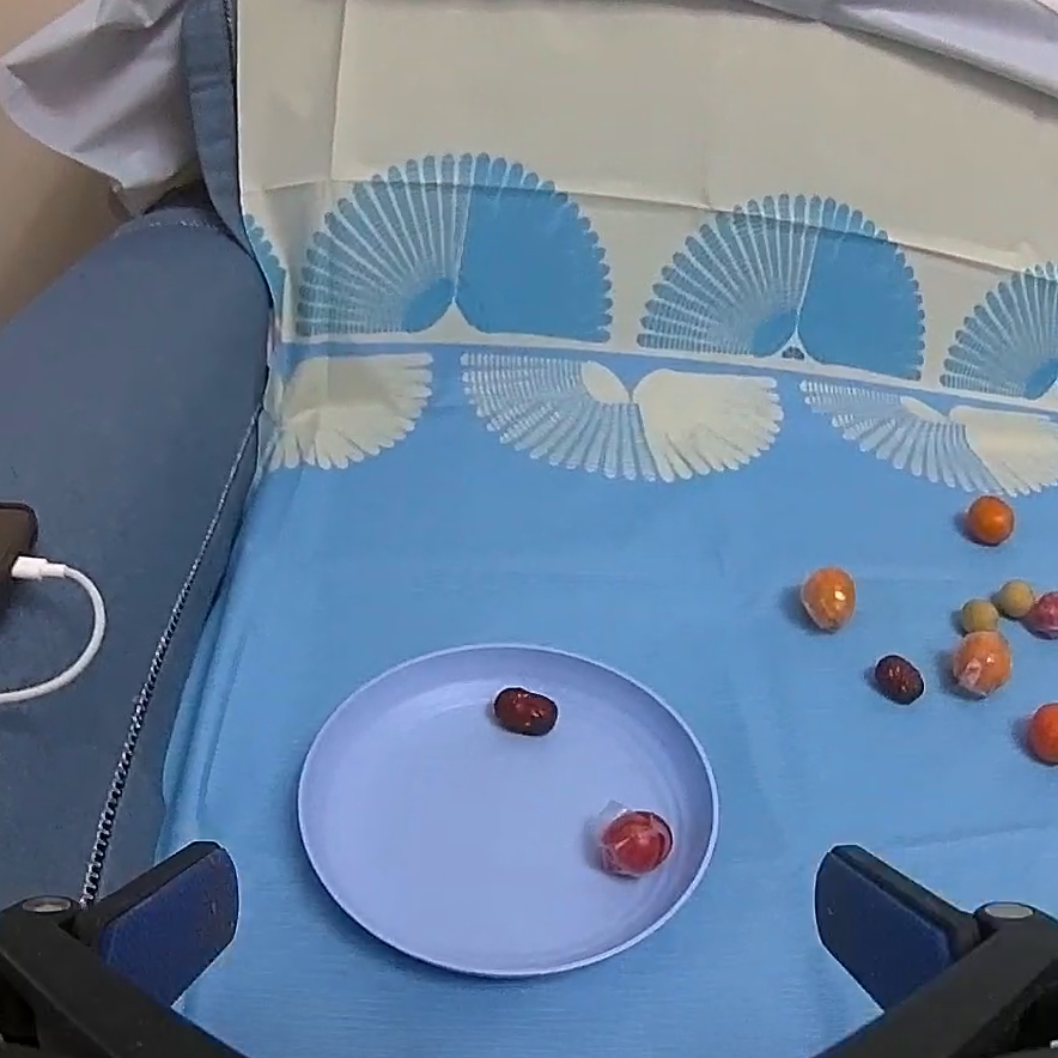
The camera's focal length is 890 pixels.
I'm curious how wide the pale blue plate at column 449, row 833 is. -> About 20 cm
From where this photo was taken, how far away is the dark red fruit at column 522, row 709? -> About 47 cm
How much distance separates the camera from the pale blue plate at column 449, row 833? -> About 43 cm
